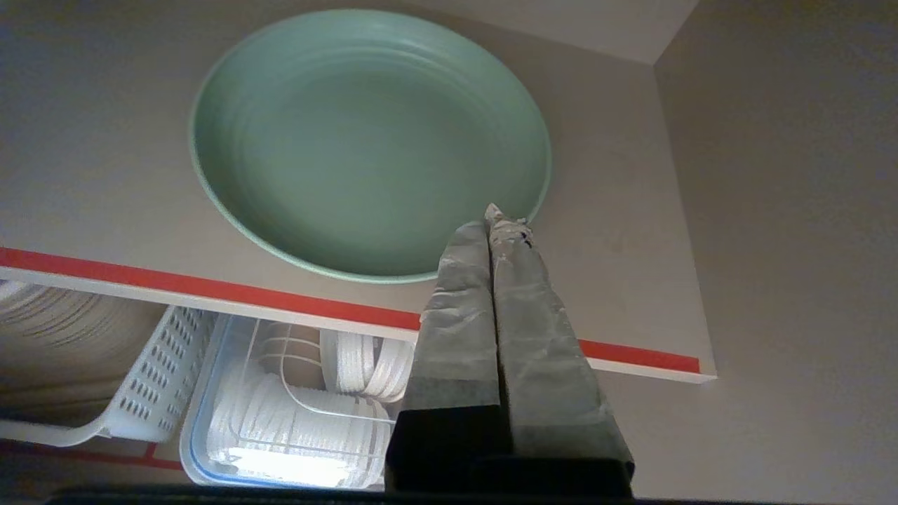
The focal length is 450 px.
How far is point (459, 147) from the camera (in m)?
0.299
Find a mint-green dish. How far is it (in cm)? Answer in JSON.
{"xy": [369, 140], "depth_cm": 28.8}
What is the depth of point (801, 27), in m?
0.235
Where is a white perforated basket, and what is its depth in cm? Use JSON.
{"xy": [140, 372], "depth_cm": 40.9}
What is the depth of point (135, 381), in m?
0.408
